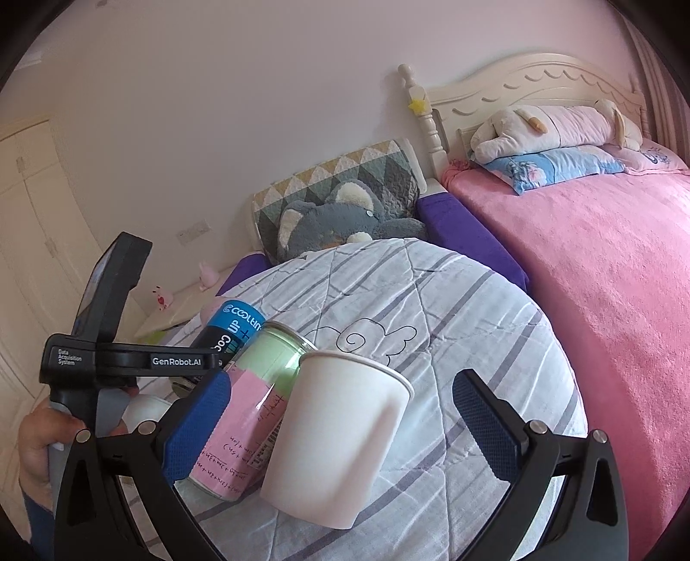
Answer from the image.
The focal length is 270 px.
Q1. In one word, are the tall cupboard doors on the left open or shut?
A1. Shut

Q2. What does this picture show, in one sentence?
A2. A handheld gripper is in front of a cloth-covered round table holding a white cup and cans, in a bedroom with a pink bed and a plush toy on a chair.

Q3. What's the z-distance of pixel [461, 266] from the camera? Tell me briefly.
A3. Approximately 260 millimetres.

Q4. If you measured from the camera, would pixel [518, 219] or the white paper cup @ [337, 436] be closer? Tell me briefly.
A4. The white paper cup @ [337, 436] is nearer.

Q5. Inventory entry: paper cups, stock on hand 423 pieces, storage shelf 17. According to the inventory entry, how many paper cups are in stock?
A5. There are 423 pieces in stock.

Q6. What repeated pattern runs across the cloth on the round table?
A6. Grey stripes on white

